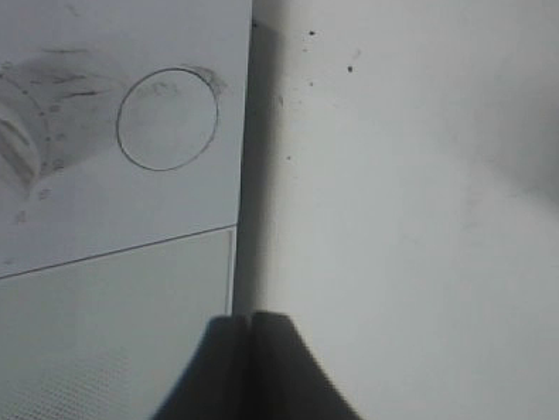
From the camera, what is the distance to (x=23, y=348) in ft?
0.796

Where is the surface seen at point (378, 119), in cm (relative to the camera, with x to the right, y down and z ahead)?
(2.9, -2.7, 20.8)

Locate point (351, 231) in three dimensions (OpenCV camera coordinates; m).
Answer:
(0.023, 0.007, 0.231)

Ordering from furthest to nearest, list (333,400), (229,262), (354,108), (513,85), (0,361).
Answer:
1. (229,262)
2. (0,361)
3. (354,108)
4. (513,85)
5. (333,400)

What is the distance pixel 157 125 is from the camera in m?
0.228

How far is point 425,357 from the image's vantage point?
8.22 inches

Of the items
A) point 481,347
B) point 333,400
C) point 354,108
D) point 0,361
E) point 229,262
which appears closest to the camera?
point 333,400

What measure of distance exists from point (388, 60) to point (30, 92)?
10.3 centimetres

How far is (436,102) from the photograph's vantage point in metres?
0.186

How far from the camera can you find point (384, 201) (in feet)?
0.697

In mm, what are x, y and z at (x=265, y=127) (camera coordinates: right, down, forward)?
(-5, -31, 268)

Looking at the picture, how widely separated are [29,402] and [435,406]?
5.62 inches

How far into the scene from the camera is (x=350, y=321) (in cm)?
24.1

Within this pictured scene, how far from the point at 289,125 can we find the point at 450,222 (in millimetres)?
82

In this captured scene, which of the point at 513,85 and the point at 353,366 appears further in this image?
the point at 353,366

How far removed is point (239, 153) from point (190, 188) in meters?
0.022

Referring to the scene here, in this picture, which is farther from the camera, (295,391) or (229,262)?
(229,262)

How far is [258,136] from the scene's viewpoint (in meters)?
0.273

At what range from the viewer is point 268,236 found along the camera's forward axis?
282 mm

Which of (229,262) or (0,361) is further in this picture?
(229,262)

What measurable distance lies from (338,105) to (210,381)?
0.478 feet

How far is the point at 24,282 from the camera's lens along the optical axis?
0.230 m

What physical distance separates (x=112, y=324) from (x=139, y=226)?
0.134 ft
